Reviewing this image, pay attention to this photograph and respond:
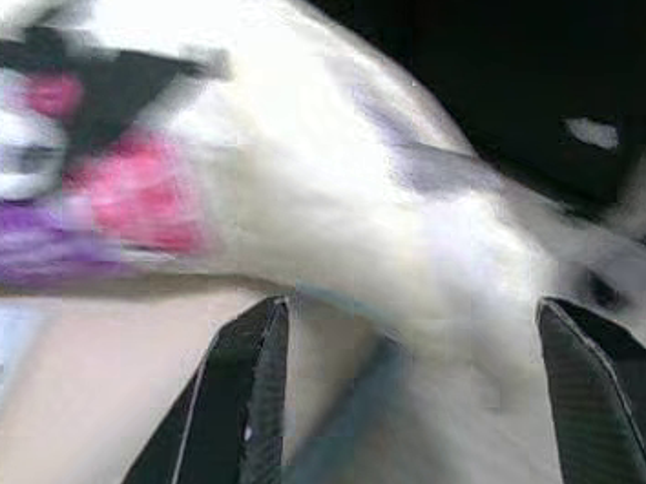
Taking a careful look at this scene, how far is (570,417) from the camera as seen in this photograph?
3.90 inches

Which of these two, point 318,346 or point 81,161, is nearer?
point 81,161

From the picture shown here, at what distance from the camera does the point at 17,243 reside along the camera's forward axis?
0.501 meters

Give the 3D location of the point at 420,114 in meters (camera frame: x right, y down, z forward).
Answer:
(0.086, -0.111, 0.644)

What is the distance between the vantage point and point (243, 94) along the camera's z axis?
19.06 inches

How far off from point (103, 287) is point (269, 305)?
1.504 ft

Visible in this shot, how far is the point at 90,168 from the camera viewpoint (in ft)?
1.608

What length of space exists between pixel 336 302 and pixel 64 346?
0.611 feet

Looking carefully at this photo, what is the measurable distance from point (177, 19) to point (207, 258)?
6.83 inches

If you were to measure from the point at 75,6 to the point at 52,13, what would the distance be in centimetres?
1.9

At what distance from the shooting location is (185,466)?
7.7cm

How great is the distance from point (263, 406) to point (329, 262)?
1.325 ft

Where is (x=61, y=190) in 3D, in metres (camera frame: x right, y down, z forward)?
(-0.169, -0.033, 0.490)

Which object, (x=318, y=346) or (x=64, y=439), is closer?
(x=64, y=439)

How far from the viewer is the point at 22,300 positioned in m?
0.532

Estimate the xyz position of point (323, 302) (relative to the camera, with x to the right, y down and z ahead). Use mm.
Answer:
(2, 47, 587)

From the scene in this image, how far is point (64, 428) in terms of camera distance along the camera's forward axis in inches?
18.80

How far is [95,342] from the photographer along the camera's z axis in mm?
517

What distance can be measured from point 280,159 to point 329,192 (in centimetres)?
3.8

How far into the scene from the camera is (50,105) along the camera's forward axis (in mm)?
511
